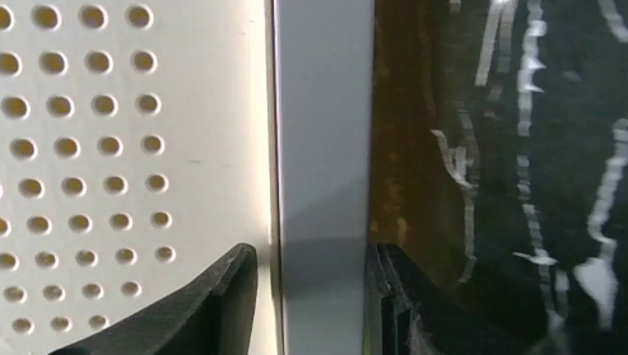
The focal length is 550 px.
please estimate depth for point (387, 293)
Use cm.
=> 10.3 cm
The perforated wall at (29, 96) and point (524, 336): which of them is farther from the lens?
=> the perforated wall at (29, 96)
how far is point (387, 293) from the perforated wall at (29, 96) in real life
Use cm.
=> 10.2 cm
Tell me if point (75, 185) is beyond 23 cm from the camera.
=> no
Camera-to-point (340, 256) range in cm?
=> 14.0 cm
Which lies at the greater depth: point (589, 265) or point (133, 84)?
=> point (133, 84)
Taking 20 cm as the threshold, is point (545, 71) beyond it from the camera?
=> no
